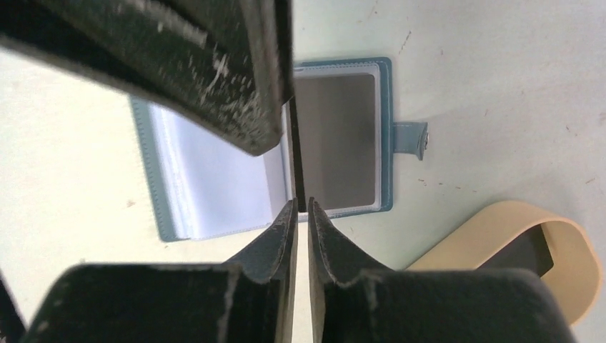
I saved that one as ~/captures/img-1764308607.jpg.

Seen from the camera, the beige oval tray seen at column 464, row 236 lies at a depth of 215 millimeters.
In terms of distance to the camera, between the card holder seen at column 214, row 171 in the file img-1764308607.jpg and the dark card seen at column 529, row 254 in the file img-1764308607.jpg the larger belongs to the dark card.
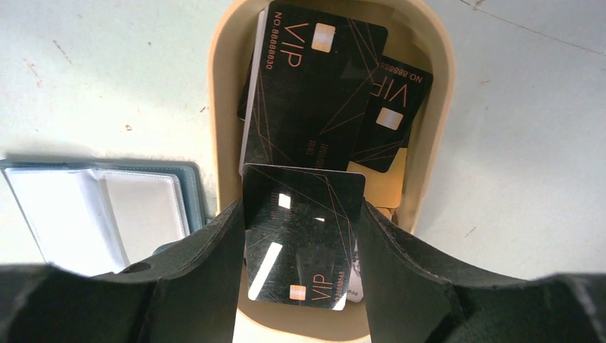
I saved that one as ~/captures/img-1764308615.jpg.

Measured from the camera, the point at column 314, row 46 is 138 millimeters away.
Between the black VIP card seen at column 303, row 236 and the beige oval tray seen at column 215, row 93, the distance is 77 millimeters.
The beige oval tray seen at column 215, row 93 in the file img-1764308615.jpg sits 136 millimeters from the camera.
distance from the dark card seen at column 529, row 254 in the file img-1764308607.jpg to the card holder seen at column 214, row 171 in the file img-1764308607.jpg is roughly 234 millimeters
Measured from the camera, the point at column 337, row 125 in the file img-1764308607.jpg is 194 millimeters away.
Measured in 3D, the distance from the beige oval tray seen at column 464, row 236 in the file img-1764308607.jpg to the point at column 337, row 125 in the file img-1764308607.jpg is 120 millimeters.
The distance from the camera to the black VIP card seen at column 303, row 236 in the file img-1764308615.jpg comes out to 147 millimeters.
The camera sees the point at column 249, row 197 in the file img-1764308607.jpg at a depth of 202 millimeters.
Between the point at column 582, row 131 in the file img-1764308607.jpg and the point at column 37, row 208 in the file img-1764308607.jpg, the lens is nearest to the point at column 37, row 208 in the file img-1764308607.jpg.
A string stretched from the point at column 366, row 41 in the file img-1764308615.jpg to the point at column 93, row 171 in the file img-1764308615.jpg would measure 199 millimeters.
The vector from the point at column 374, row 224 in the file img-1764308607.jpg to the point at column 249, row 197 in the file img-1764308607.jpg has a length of 93 millimeters.
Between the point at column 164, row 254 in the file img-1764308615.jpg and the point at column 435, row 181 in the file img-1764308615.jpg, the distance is 149 millimeters.
